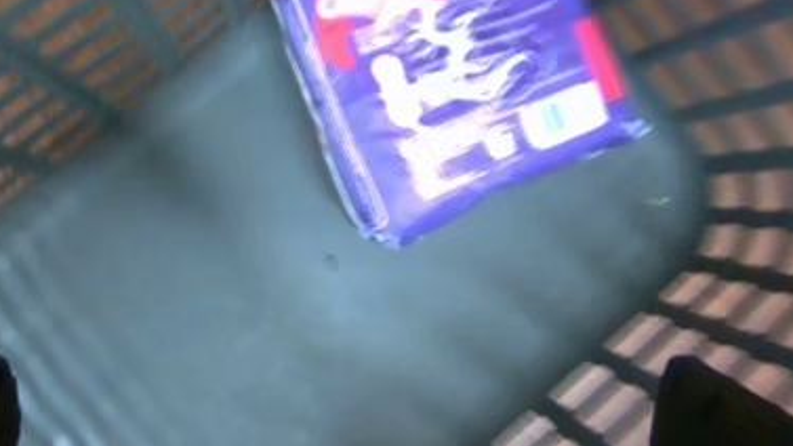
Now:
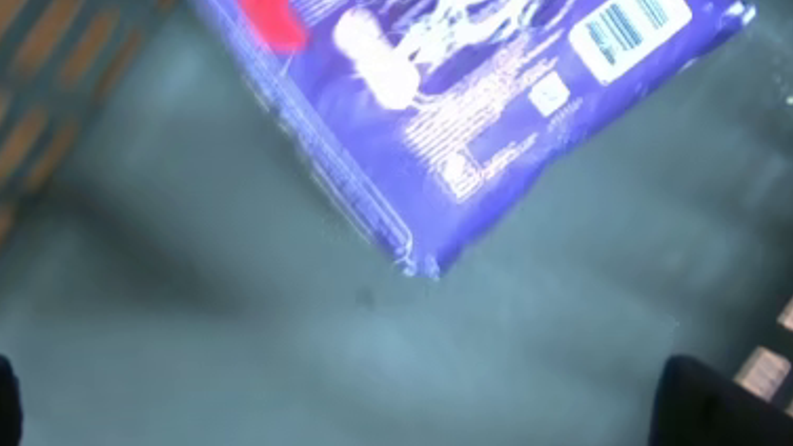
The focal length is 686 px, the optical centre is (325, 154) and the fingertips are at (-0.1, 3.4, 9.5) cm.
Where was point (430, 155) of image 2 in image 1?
[415, 164]
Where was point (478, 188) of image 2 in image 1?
[441, 195]
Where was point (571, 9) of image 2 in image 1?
[530, 94]
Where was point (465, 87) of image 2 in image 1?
[449, 125]
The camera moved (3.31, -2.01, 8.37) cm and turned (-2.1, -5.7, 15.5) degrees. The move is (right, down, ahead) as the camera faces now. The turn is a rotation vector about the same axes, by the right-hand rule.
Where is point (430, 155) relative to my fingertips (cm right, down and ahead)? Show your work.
Match in image 1: (415, 164)
Lens distortion: small
Corrected for the turn = (415, 164) rotated by (2.1, 5.7, -15.5) degrees = (481, 105)
Parallax in x = 481 − 430 = 51 px
Pixels from centre = 481 − 325 = 156 px
Depth = (focal length × move right − pixels from centre × move ahead) / parallax = (686 × 3.31 − 156 × 8.37) / 51 = (2270.66 − 1305.72) / 51 = 964.94 / 51 = 18.9 cm
Right of the camera = (x − centre x) × depth / focal length = (430 − 325) × 18.9 / 686 = 2.9 cm
Down from the camera = (y − centre y) × depth / focal length = (155 − 154) × 18.9 / 686 = 0.0 cm
From the fingertips = (right, down, depth) − fingertips = (2.9, 0.0, 18.9) − (-0.1, 3.4, 9.5) = (3.0, -3.4, 9.4) cm
Would closing now pinch that exact spot? no
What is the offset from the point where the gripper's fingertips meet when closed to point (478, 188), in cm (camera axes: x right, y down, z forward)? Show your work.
Match in image 1: (441, 195)
Lens distortion: small
Corrected for the turn = (441, 195) rotated by (2.1, 5.7, -15.5) degrees = (515, 128)
Parallax in y = 128 − 188 = -60 px
Pixels from centre = 128 − 154 = -26 px
Depth = (focal length × move down − pixels from centre × move ahead) / parallax = (686 × (-2.01) − (-26) × 8.37) / (-60) = (-1378.86 − (-217.62)) / (-60) = -1161.24 / (-60) = 19.4 cm
Right of the camera = (x − centre x) × depth / focal length = (478 − 325) × 19.4 / 686 = 4.3 cm
Down from the camera = (y − centre y) × depth / focal length = (188 − 154) × 19.4 / 686 = 1.0 cm
From the fingertips = (right, down, depth) − fingertips = (4.3, 1.0, 19.4) − (-0.1, 3.4, 9.5) = (4.4, -2.4, 9.9) cm
Would closing now pinch that exact spot? no
